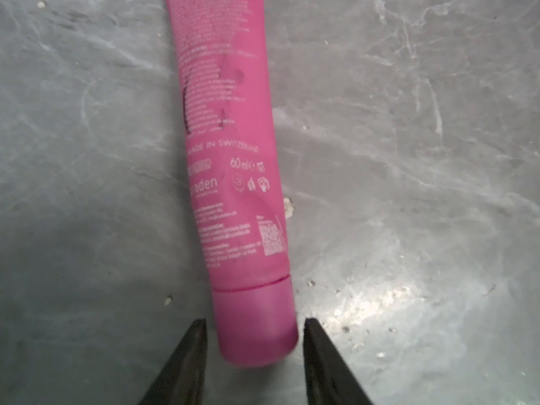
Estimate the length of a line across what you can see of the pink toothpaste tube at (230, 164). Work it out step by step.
Actual span ~ 3.3 cm
Edges: (187, 169), (277, 160)
Span in pixels = sqrt((277 - 187)**2 + (169 - 160)**2) = 90 px
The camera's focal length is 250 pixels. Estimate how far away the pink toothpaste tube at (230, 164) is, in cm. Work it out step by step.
Distance = focal length * actual span / span in pixels = 250 * 3.3 / 90 = 9.2 cm
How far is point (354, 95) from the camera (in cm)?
12.2
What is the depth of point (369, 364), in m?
0.107
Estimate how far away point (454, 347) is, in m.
0.111
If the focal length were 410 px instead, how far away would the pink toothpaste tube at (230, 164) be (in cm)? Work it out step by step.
Distance = focal length * actual span / span in pixels = 410 * 3.3 / 90 = 15.0 cm
